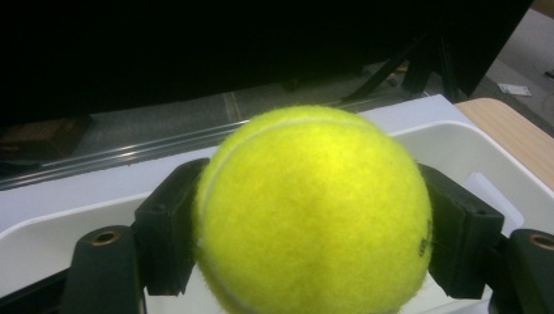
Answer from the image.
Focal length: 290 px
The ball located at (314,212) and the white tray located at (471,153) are 16.7 centimeters apart.
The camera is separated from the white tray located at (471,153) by 18.5 centimeters.
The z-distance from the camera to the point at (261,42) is 96.3 centimeters.
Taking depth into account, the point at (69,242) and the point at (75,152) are 125.5 centimeters apart.
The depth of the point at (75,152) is 117.5 centimeters.
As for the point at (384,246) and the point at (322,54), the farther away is the point at (322,54).
